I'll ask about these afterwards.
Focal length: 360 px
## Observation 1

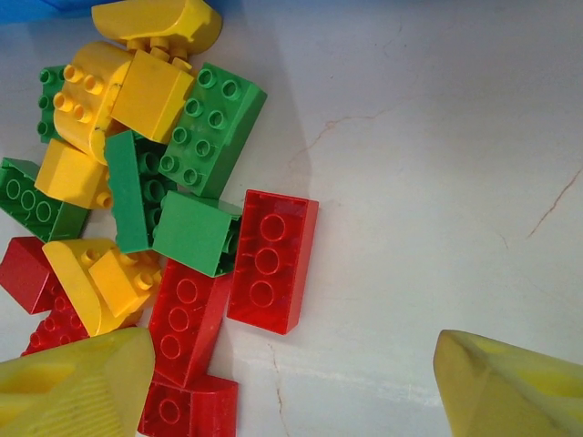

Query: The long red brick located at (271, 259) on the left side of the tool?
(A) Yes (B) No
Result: (A)
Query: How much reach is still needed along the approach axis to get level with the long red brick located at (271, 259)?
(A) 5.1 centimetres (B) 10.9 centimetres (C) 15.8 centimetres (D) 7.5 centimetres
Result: (D)
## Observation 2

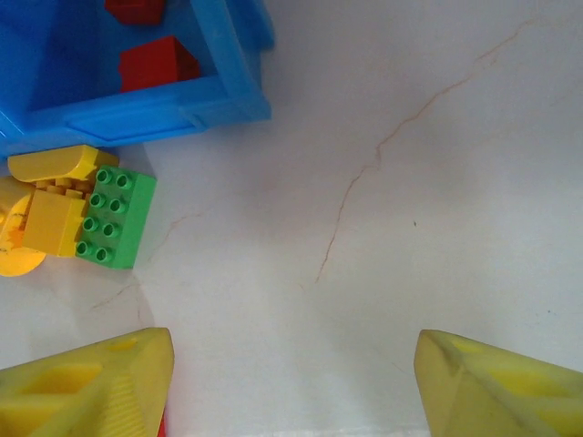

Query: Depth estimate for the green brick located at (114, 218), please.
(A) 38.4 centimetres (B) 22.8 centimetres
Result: (B)
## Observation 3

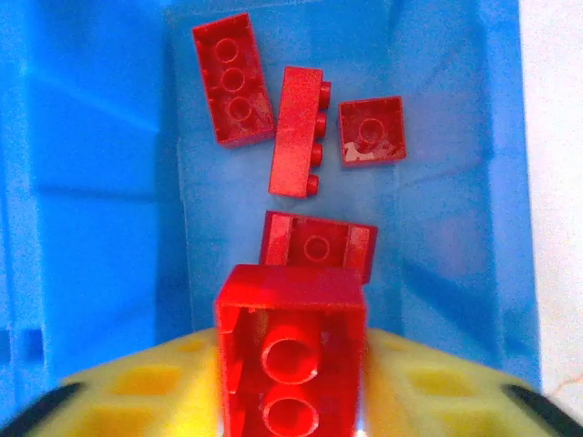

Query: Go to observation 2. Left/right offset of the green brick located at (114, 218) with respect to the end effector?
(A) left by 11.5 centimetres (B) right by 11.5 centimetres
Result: (A)
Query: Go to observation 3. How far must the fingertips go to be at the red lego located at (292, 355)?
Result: 1.0 centimetres
